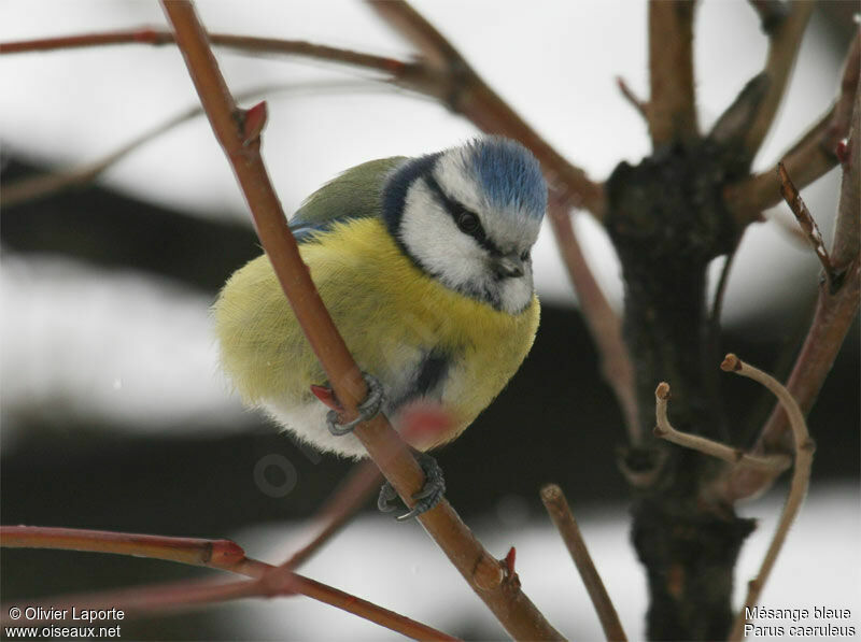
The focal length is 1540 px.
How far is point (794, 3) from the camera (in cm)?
28.9
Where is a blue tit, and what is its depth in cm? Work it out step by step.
Position in the image: (400, 291)
Edge pixels: (252, 404), (542, 182)
Apparent span = sqrt((542 - 252)^2 + (404 - 182)^2) = 365 px
Physical span ≈ 7.2 cm
Depth = focal length * physical span / apparent span = 1540 * 7.2 / 365 = 30.4 cm
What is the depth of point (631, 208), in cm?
28.8
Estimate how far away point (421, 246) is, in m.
0.306
